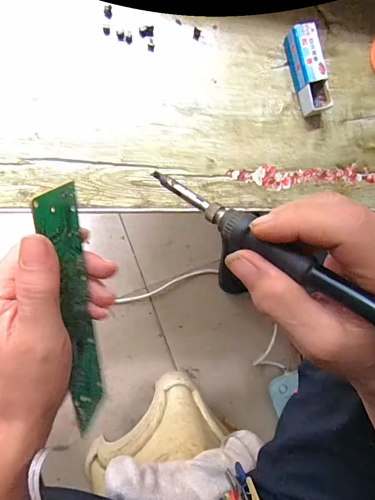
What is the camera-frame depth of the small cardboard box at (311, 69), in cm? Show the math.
Edges: (297, 23), (318, 114)
Actual size parallel to the image plane ≈ 8.1 cm
Size in pixels = sqrt((318 - 297)^2 + (114 - 23)^2) = 93 px
Focal length ≈ 320 px
Distance = focal length * actual size / size in pixels = 320 * 8.1 / 93 = 27.9 cm
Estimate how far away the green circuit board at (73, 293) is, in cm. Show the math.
Edges: (52, 189), (87, 432)
Actual size parallel to the image plane ≈ 18.8 cm
Size in pixels = sqrt((87 - 52)^2 + (432 - 189)^2) = 246 px
Distance = focal length * actual size / size in pixels = 320 * 18.8 / 246 = 24.5 cm
